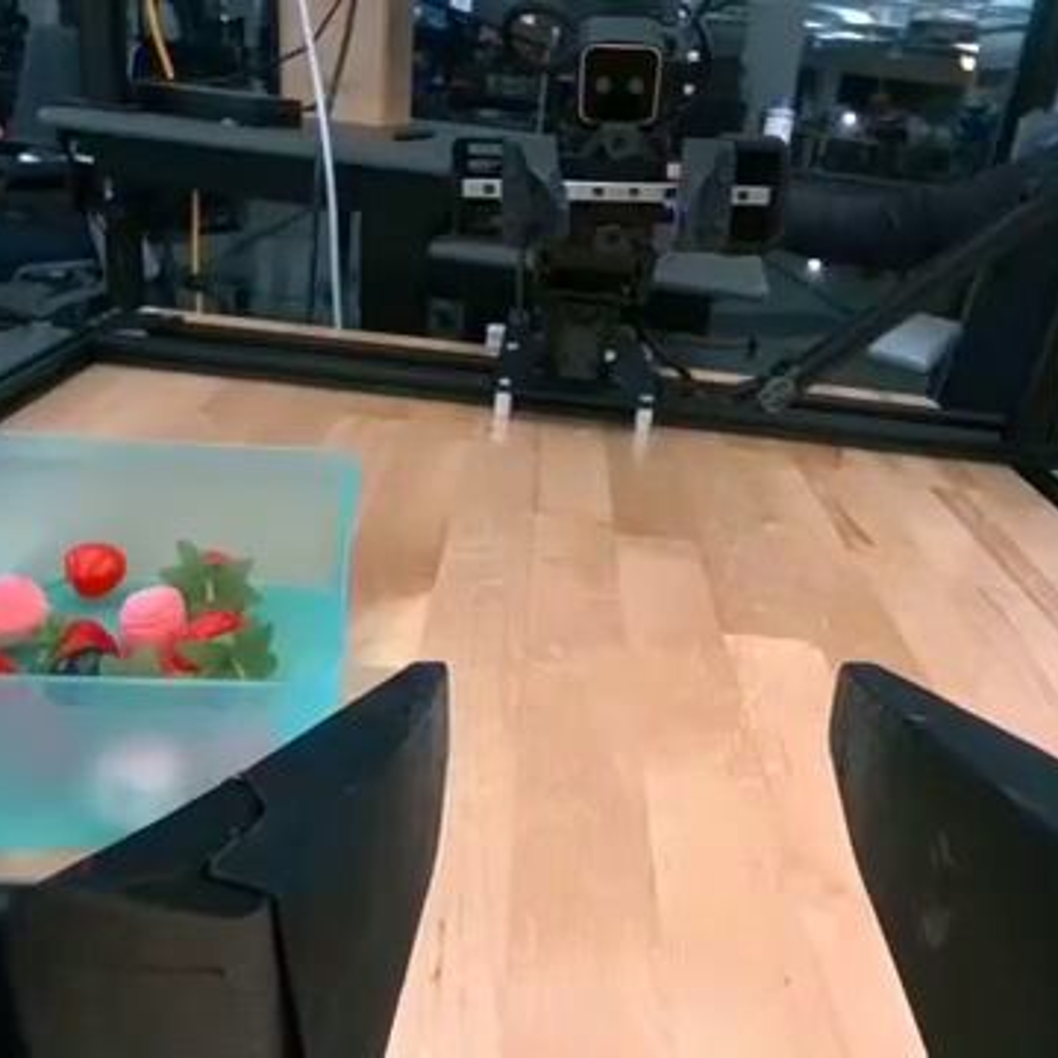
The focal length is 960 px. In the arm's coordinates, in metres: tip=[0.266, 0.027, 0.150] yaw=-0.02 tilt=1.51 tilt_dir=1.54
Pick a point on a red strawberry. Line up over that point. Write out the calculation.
Red strawberry: at (83, 636)
Going straight down, the gripper lands: below the picture
Offset right in the picture ≈ -0.179 m
Offset up in the picture ≈ 0.229 m
Picture right, in the arm's axes = (cos(yaw), sin(yaw)) = (cos(-0.02), sin(-0.02)) = (1.000, -0.020)
Picture up, in the arm's axes = (-sin(yaw), cos(yaw)) = (0.020, 1.000)
Move = offset right · picture right + offset up · picture up = -0.179 · (1.000, -0.020) + 0.229 · (0.020, 1.000) = (-0.174, 0.233) m
Target = tip + move = (0.266, 0.027) + (-0.174, 0.233) = (0.092, 0.260) m
Distance to move = √((-0.174)² + 0.233²) = 0.291 m
Already lined up (within 0.02 m)? 0.291 ≥ 0.02, so no
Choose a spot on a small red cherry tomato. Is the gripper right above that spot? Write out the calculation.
Small red cherry tomato: at (95, 559)
Going straight down, the gripper lands: below the picture
Offset right in the picture ≈ -0.206 m
Offset up in the picture ≈ 0.300 m
Picture right, in the arm's axes = (cos(yaw), sin(yaw)) = (cos(-0.02), sin(-0.02)) = (1.000, -0.020)
Picture up, in the arm's axes = (-sin(yaw), cos(yaw)) = (0.020, 1.000)
Move = offset right · picture right + offset up · picture up = -0.206 · (1.000, -0.020) + 0.300 · (0.020, 1.000) = (-0.200, 0.304) m
Target = tip + move = (0.266, 0.027) + (-0.200, 0.304) = (0.066, 0.331) m
Distance to move = √((-0.200)² + 0.304²) = 0.364 m
Lined up (within 0.02 m)? 0.364 ≥ 0.02, so no
